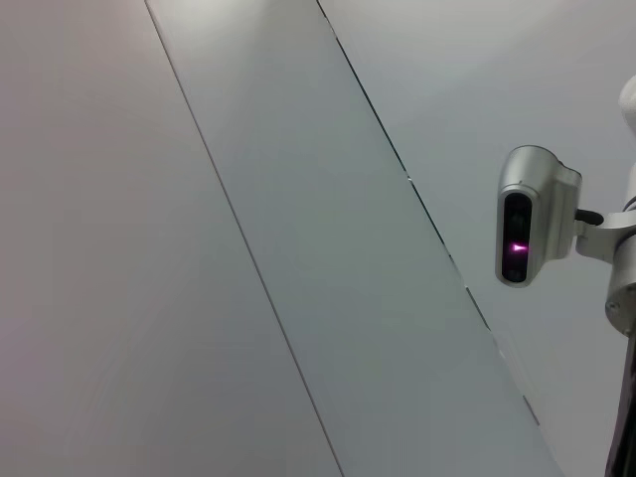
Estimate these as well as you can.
* **the spot at pixel (x=54, y=253) depth (from camera):** 52cm
* **estimated 3D distance, the spot at pixel (x=86, y=392) to the spot at pixel (x=462, y=293):** 67cm
* **distance the spot at pixel (x=86, y=113) to the spot at pixel (x=373, y=405):** 45cm
